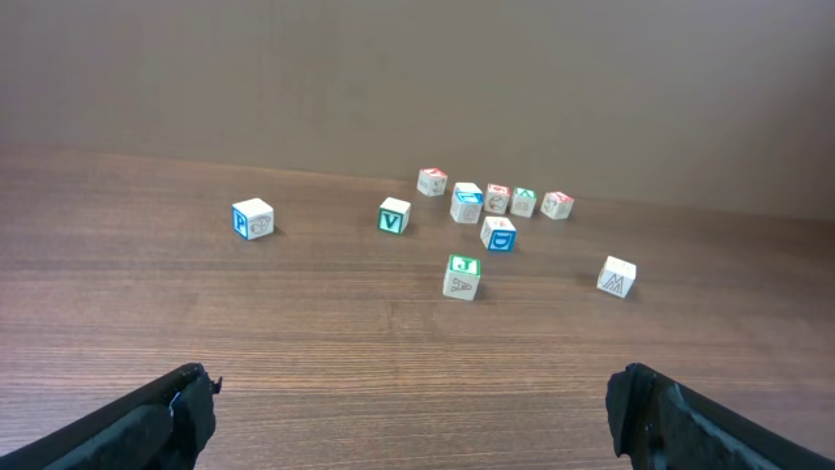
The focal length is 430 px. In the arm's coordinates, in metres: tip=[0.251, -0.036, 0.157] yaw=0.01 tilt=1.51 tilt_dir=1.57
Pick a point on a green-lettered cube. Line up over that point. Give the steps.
Green-lettered cube: pixel (393, 219)
Where the gripper would land: below the image
Gap right in the image ≈ -0.001 m
Gap up in the image ≈ 0.364 m
Image right, in the arm's axes = (cos(yaw), sin(yaw)) = (cos(0.01), sin(0.01)) = (1.000, 0.010)
Image up, in the arm's axes = (-sin(yaw), cos(yaw)) = (-0.010, 1.000)
Move = gap right × image right + gap up × image up = -0.001 × (1.000, 0.010) + 0.364 × (-0.010, 1.000) = (-0.005, 0.364) m
Target = tip + move = (0.251, -0.036) + (-0.005, 0.364) = (0.246, 0.328) m
Length of the move = √((-0.005)² + 0.364²) = 0.364 m
Lined up before the move (within 0.02 m)? 0.364 ≥ 0.02, so no
